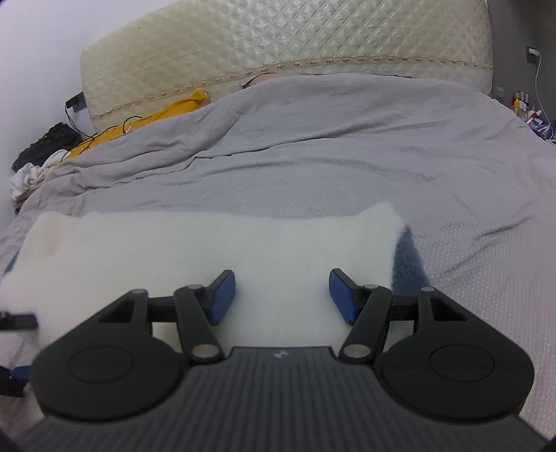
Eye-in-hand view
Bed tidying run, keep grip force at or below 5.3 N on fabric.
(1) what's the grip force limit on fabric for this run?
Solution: The grip force limit on fabric is 5.3 N.
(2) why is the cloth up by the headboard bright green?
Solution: It isn't green, the cloth by the headboard is yellow-orange.
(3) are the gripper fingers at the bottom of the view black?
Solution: Yes, the gripper fingers are black.
(4) Tell me if the cream quilted headboard at (278, 52) is beyond 10 inches from the camera. Yes or no?
Solution: Yes.
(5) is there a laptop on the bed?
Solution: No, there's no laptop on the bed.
